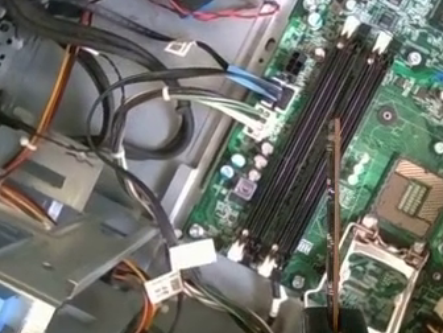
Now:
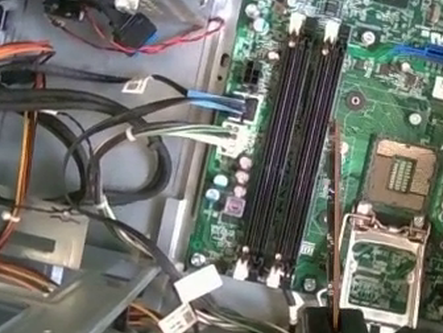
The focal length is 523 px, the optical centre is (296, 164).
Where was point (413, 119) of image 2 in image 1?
[438, 147]
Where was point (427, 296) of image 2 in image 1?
[408, 322]
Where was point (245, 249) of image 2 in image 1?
[245, 232]
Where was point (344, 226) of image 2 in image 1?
[346, 234]
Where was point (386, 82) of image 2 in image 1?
[421, 105]
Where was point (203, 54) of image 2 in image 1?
[250, 34]
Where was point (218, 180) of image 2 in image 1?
[235, 159]
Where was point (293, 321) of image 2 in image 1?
[273, 314]
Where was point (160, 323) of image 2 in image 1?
[146, 283]
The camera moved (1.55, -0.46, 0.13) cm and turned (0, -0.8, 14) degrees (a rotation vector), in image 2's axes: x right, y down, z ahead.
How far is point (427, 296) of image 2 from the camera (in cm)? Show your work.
Same point in image 1: (408, 322)
Lens distortion: small
Corrected for the turn = (408, 322) rotated by (0, 0.8, -14) degrees = (451, 290)
Disparity in x = 451 - 427 = 24 px
Pixels from centre = 451 - 296 = 155 px
Depth = (focal length * move right - pixels from centre * move ahead) / disparity = (523 * 1.55 - 155 * 0.13) / 24 = (810.65 - 20.15) / 24 = 790.5 / 24 = 32.9 cm
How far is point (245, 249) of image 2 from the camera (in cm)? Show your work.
Same point in image 1: (245, 232)
Lens distortion: small
Corrected for the turn = (245, 232) rotated by (0, 0.8, -14) degrees = (270, 241)
Disparity in x = 270 - 245 = 25 px
Pixels from centre = 270 - 296 = -26 px
Depth = (focal length * move right - pixels from centre * move ahead) / disparity = (523 * 1.55 - (-26) * 0.13) / 25 = (810.65 - (-3.38)) / 25 = 814.03 / 25 = 32.6 cm
